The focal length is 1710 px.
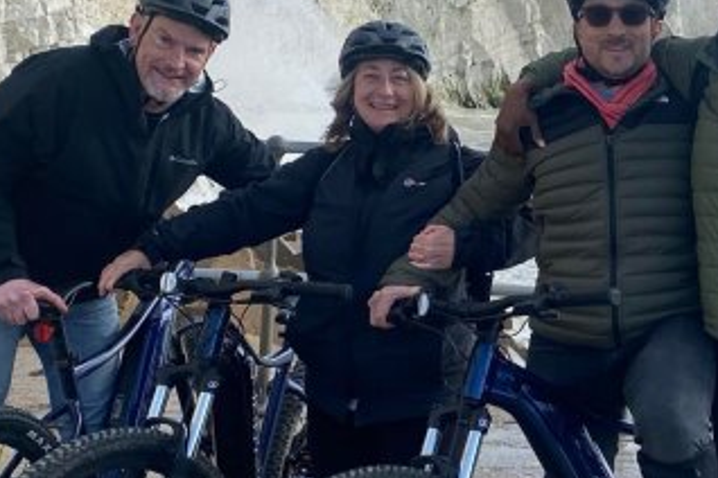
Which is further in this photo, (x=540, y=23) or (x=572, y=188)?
(x=540, y=23)

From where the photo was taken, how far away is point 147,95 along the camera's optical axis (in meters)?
4.32

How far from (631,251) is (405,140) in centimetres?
77

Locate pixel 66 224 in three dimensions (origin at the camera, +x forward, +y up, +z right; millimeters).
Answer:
(4368, 38, -727)

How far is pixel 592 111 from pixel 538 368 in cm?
58

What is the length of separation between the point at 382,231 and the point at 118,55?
807 millimetres

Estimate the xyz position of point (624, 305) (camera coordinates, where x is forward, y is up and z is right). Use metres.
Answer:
(3.56, -0.14, 0.56)

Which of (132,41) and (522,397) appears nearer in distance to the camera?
(522,397)

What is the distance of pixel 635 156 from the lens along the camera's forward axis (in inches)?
141

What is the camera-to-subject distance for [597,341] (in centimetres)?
361

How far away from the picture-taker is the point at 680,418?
339 cm

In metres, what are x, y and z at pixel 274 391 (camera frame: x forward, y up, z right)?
(4.50, -0.40, -0.22)

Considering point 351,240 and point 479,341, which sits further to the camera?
point 351,240

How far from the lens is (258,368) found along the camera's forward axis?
4.62 metres

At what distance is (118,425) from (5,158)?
27.7 inches

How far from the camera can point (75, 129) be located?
4.27m

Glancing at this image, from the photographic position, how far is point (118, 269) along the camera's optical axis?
167 inches

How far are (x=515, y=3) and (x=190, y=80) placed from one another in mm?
68447

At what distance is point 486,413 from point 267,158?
1.43 meters

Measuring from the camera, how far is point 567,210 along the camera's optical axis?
365 centimetres

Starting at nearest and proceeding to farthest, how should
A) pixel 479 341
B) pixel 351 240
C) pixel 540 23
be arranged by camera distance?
pixel 479 341, pixel 351 240, pixel 540 23

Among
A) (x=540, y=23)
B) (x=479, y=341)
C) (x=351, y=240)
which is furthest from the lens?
(x=540, y=23)

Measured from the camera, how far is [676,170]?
11.7ft
